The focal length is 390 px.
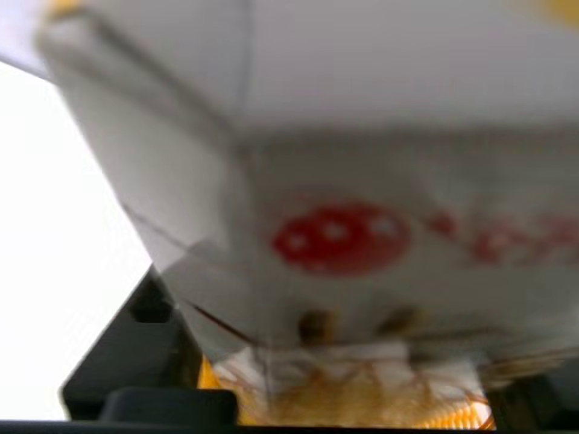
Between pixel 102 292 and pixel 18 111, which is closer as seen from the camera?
pixel 102 292

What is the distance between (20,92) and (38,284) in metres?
0.229

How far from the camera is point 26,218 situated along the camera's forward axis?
0.305 m

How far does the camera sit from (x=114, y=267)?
277mm

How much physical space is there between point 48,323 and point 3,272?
6.0 cm

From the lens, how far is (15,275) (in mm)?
278

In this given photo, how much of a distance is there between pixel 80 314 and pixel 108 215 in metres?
0.079

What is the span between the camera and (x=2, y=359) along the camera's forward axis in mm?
245

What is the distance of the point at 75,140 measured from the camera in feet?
1.152

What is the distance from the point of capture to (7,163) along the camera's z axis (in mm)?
340

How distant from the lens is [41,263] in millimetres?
282

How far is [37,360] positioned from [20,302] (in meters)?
0.045

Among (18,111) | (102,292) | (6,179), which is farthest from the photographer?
(18,111)

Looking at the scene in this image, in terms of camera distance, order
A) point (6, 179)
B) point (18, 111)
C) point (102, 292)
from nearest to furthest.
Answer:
1. point (102, 292)
2. point (6, 179)
3. point (18, 111)

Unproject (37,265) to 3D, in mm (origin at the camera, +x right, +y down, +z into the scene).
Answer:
(-180, 35, 281)

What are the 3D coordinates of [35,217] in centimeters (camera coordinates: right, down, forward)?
(-19.7, 0.1, 30.6)

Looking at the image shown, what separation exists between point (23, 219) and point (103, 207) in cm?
6.2

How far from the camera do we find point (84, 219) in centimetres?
30.2

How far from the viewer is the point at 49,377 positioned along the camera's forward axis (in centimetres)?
23.8

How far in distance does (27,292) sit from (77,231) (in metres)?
0.053

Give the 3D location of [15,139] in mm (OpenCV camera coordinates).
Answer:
(-247, -70, 356)
